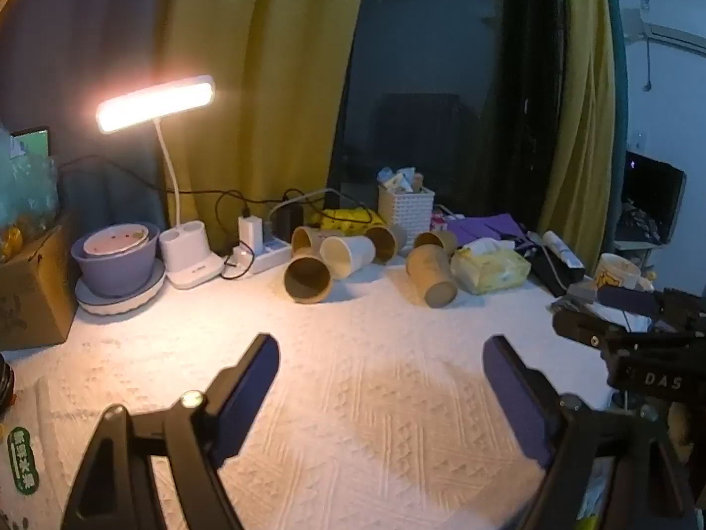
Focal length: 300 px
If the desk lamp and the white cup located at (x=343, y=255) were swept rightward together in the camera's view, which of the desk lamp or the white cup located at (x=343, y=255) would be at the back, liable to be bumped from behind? The desk lamp.
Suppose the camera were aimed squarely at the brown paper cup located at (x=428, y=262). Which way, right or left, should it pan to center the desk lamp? Left.
